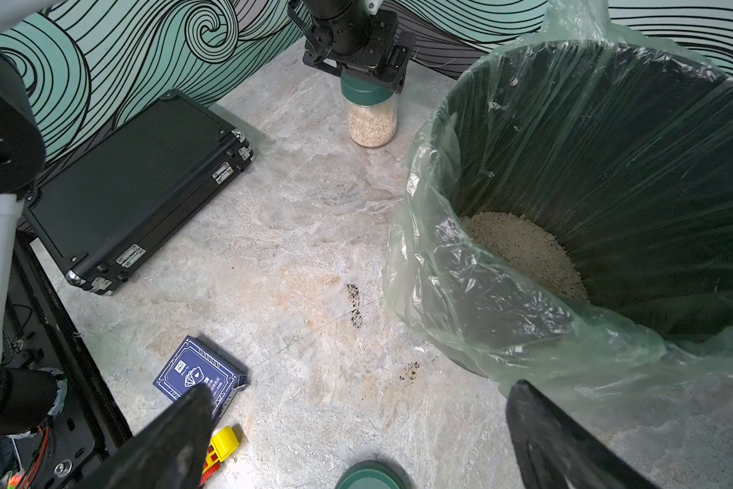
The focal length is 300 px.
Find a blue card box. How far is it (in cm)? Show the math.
Pixel: (198, 374)
Edges: (169, 358), (230, 402)
Apparent size = sqrt((230 - 169)^2 + (402 - 358)^2) = 75 px
Actual size: about 9.3 cm
Distance = focal length * actual size / apparent size = 300 * 9.3 / 75 = 37.2 cm
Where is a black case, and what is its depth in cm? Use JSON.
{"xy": [133, 186], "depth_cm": 44.8}
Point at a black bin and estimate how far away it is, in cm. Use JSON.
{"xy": [609, 128], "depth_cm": 23.9}
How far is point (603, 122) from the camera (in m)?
0.237
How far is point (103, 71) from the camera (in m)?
0.482
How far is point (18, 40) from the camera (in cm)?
40.2
